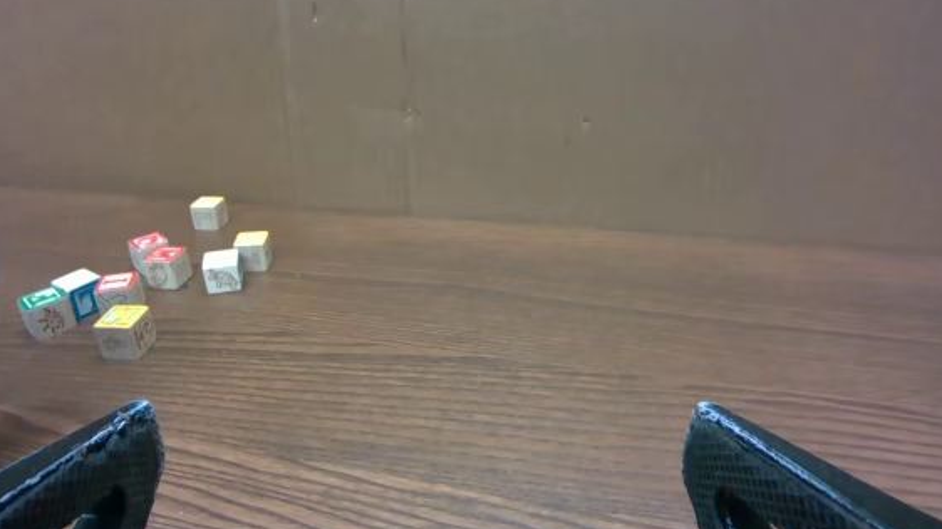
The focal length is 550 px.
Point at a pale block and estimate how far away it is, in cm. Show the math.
Position in the image: (124, 330)
Opposite edges: (124, 305), (124, 360)
Apparent size = 360 - 305 = 55 px
True size: about 4.2 cm
Distance = focal length * true size / apparent size = 550 * 4.2 / 55 = 42.0 cm
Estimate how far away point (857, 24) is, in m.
0.470
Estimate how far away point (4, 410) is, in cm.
36.6
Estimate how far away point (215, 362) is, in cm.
40.8
